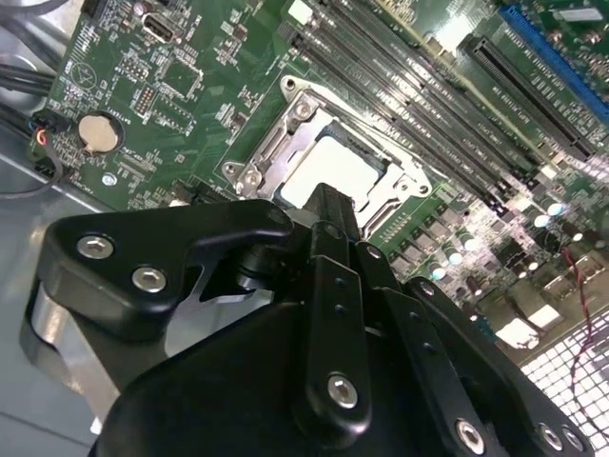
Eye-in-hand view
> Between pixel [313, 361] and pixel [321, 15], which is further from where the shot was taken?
Pixel [321, 15]
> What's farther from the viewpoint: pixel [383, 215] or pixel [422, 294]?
Pixel [383, 215]
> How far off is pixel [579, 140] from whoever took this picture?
7.6 in
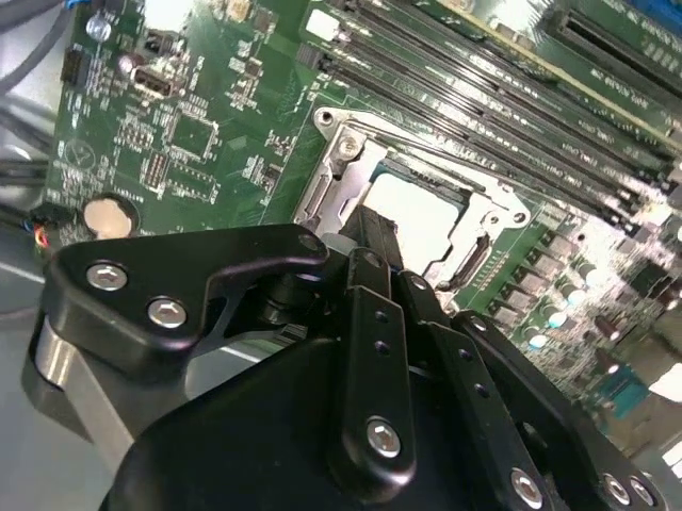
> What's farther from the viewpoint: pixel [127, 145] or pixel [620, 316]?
Pixel [620, 316]
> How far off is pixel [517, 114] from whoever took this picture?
6.6 in
